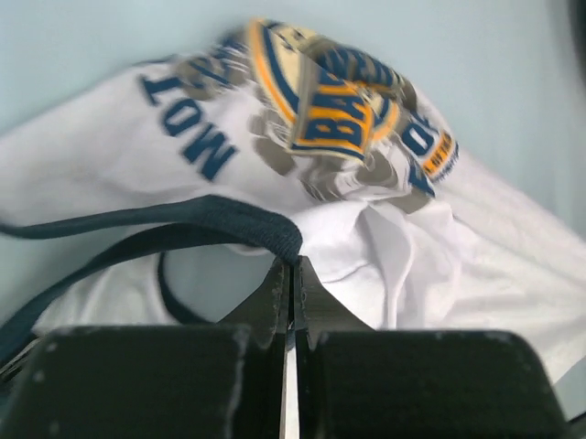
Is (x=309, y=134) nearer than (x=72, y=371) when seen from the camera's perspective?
No

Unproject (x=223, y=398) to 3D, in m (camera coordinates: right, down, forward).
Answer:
(-0.006, 0.015, 0.031)

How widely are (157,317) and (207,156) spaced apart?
107mm

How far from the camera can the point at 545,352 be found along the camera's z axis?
0.376 m

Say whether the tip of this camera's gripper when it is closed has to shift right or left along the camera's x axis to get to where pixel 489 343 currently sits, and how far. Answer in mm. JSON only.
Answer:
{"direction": "right", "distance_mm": 20}

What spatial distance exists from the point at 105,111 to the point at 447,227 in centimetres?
27.3

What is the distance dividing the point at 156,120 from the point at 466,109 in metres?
0.292

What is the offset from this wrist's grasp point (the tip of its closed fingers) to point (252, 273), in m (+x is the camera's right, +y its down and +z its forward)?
(-0.028, 0.017, 0.098)

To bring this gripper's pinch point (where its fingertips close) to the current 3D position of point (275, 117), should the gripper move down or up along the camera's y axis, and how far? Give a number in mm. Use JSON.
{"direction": "up", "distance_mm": 92}

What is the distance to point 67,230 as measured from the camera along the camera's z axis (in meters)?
0.200

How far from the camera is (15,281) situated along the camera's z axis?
7.86 inches

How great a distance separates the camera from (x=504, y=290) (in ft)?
1.137

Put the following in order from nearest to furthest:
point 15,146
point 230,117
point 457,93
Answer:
point 15,146 → point 230,117 → point 457,93

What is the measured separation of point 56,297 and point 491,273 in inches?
13.82

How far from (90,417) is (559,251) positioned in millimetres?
459

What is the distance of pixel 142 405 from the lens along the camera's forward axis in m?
0.030

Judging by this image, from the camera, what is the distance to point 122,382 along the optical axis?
0.103 feet

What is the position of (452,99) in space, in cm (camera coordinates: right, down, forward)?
(15.2, -12.0, 34.5)

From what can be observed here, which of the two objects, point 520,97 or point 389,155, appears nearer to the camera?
point 389,155

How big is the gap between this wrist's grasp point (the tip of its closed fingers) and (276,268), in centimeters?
2.4

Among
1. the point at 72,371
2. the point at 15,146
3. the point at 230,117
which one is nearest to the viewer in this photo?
the point at 72,371

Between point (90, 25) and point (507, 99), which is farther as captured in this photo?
point (507, 99)

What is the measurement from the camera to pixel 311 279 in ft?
0.375

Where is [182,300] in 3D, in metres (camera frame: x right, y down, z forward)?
(-0.073, 0.050, 0.231)

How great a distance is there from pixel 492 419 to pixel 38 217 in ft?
0.779

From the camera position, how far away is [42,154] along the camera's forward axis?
0.662 feet

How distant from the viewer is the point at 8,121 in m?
0.195
